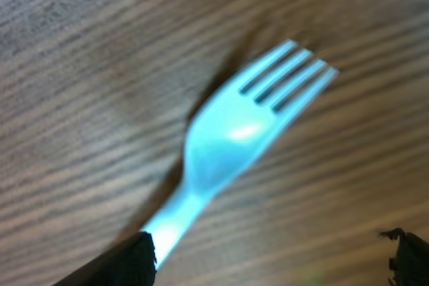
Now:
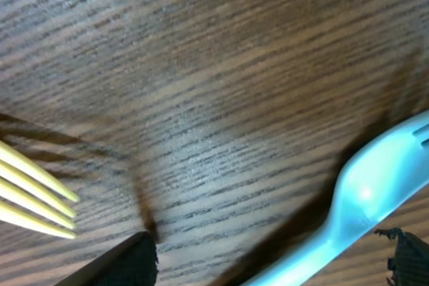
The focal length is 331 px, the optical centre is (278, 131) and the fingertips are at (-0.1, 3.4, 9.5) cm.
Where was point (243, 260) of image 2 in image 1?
[133, 219]
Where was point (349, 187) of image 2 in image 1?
[195, 146]
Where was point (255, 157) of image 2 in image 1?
[106, 126]
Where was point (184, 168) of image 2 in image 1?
[43, 140]
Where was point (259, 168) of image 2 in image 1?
[115, 135]
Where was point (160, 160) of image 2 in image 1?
[17, 135]
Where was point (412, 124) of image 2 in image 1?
[237, 83]
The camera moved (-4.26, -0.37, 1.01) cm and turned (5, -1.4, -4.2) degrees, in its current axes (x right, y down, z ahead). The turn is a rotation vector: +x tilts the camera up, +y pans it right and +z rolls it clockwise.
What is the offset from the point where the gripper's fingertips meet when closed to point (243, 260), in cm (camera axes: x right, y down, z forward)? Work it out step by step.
Same point in image 1: (133, 219)
Lens distortion: small
Corrected for the turn = (133, 219) rotated by (-5, 1.4, 4.2) degrees = (132, 239)
Disparity in x = 132 − 243 = -111 px
Pixels from centre = 132 − 278 = -146 px
Depth = (focal length × move right − pixels from centre × move ahead) ÷ disparity = (331 × (-4.26) − (-146) × 1.01) ÷ (-111) = (-1410.06 − (-147.46)) ÷ (-111) = -1262.6 ÷ (-111) = 11.4 cm
Right of the camera = (x − centre x) × depth ÷ focal length = (243 − 278) × 11.4 ÷ 331 = -1.2 cm
Down from the camera = (y − centre y) × depth ÷ focal length = (260 − 131) × 11.4 ÷ 331 = 4.4 cm
Offset = (right, down, depth) − fingertips = (-1.2, 4.4, 11.4) − (-0.1, 3.4, 9.5) = (-1.1, 1.0, 1.9) cm
Would the fingertips close on that exact spot? no
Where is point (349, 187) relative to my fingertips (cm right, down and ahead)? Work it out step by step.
Same point in image 1: (195, 146)
Lens distortion: small
Corrected for the turn = (195, 146) rotated by (-5, 1.4, 4.2) degrees = (201, 169)
Disparity in x = 201 − 349 = -148 px
Pixels from centre = 201 − 278 = -77 px
Depth = (focal length × move right − pixels from centre × move ahead) ÷ disparity = (331 × (-4.26) − (-77) × 1.01) ÷ (-148) = (-1410.06 − (-77.77)) ÷ (-148) = -1332.29 ÷ (-148) = 9.0 cm
Right of the camera = (x − centre x) × depth ÷ focal length = (349 − 278) × 9.0 ÷ 331 = 1.9 cm
Down from the camera = (y − centre y) × depth ÷ focal length = (187 − 131) × 9.0 ÷ 331 = 1.5 cm
Offset = (right, down, depth) − fingertips = (1.9, 1.5, 9.0) − (-0.1, 3.4, 9.5) = (2.0, -1.9, -0.5) cm
Would the fingertips close on that exact spot? no
